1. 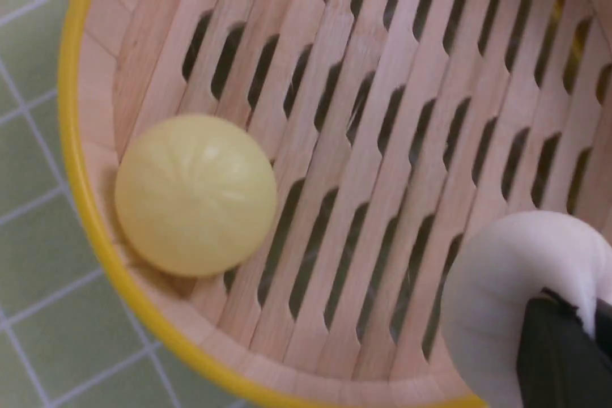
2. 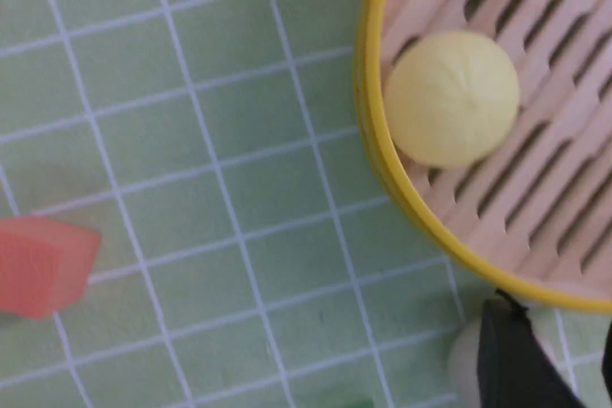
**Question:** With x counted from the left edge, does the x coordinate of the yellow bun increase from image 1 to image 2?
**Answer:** Yes

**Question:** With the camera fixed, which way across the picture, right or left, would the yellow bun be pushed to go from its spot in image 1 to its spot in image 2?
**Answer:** Right

